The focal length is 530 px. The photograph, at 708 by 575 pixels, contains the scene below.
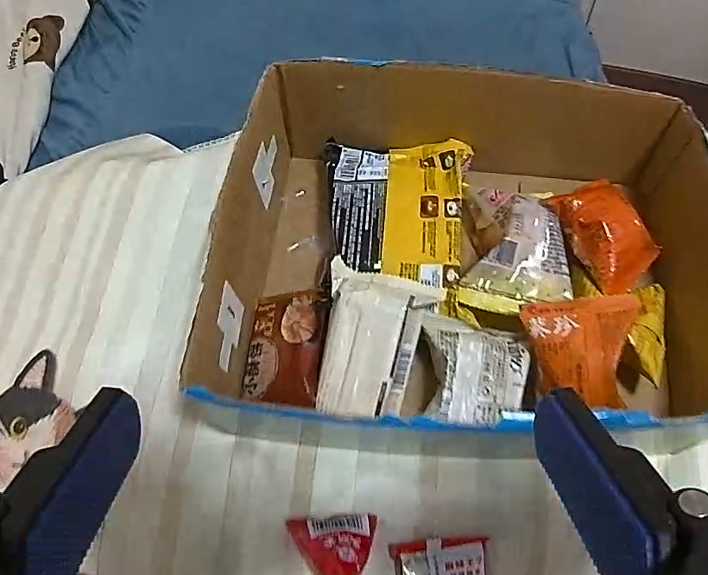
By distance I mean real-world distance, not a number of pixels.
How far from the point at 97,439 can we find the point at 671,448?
0.347 meters

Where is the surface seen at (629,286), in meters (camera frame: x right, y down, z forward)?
(0.204, 0.002, 0.357)

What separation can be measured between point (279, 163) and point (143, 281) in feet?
0.464

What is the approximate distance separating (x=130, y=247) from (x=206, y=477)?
0.604 feet

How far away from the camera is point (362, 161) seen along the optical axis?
0.409 metres

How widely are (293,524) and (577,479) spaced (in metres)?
0.267

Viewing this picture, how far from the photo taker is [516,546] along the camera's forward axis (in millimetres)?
313

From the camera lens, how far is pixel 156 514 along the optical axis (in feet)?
1.034

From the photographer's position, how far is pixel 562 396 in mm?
107

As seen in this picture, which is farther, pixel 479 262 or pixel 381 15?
pixel 381 15

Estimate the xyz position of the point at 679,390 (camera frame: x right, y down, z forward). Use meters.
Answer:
(0.240, 0.081, 0.337)

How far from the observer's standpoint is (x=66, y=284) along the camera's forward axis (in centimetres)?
37.6

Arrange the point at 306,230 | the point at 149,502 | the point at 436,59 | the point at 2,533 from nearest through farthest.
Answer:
1. the point at 2,533
2. the point at 149,502
3. the point at 306,230
4. the point at 436,59

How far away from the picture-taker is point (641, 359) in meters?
0.323

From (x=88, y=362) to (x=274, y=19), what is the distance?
0.982 metres

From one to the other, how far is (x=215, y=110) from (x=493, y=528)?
0.873 m

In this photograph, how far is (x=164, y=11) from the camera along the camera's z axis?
1.099 m

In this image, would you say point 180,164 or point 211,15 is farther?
point 211,15

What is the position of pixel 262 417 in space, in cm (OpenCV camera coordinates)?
(-4.7, 6.9, 27.1)

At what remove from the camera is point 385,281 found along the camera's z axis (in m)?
0.342

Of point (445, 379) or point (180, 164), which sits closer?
point (445, 379)

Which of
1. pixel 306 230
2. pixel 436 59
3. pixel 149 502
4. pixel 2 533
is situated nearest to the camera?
pixel 2 533

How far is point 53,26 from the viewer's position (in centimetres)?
94.5
